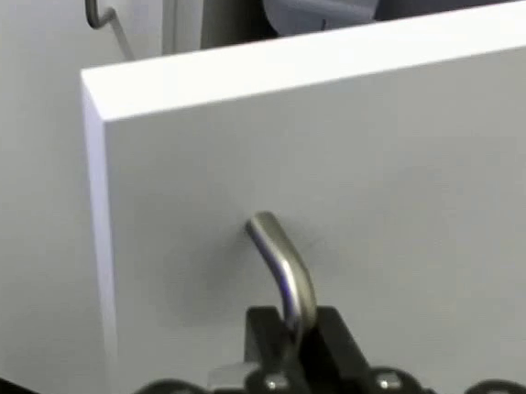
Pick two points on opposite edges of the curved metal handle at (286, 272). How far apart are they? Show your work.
True span ~ 2.9 cm
Opposite edges: (260, 211), (310, 330)
Span in the image = sqrt((310 - 260)**2 + (330 - 211)**2) = 129 px
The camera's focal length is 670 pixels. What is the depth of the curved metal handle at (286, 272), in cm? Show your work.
Depth = focal length * true span / span in the image = 670 * 2.9 / 129 = 15.1 cm
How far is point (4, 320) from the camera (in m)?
0.86
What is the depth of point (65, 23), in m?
0.49
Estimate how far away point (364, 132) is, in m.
0.14
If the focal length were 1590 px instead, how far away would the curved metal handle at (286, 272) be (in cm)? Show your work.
Depth = focal length * true span / span in the image = 1590 * 2.9 / 129 = 35.7 cm
